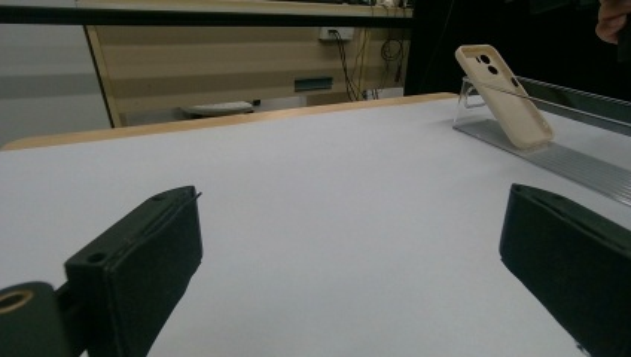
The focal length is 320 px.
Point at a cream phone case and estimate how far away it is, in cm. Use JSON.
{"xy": [527, 128], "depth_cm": 42.6}
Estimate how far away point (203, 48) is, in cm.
132.1
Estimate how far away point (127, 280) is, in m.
0.060
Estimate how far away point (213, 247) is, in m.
0.232
